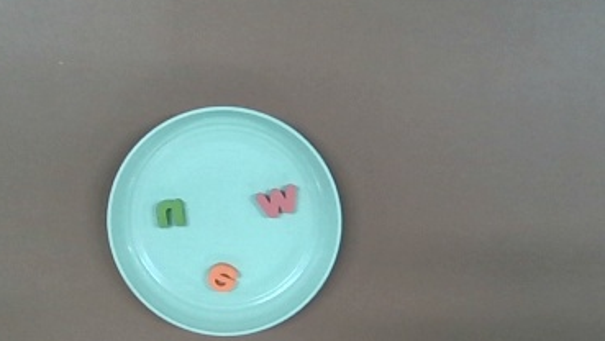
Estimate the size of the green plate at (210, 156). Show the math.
Physical size ≈ 19.9 cm
Edges: (107, 222), (341, 222)
Size in the image = 341 - 107 = 234 px
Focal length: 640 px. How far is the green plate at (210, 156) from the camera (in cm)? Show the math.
Distance from the camera = focal length * physical size / size in the image = 640 * 19.9 / 234 = 54.4 cm
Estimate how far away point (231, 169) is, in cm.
54.8
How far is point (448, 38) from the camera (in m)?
0.530
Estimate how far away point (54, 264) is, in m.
0.572
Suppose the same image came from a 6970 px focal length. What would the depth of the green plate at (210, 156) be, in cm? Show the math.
Distance from the camera = focal length * physical size / size in the image = 6970 * 19.9 / 234 = 592.7 cm
